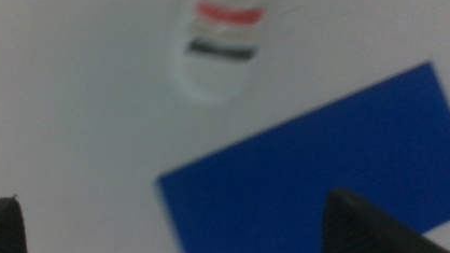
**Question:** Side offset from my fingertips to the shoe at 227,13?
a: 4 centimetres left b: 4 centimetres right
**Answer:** b

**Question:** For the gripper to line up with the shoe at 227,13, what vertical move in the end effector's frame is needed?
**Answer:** 1 centimetre up

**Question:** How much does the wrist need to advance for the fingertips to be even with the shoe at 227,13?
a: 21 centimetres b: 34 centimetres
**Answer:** a

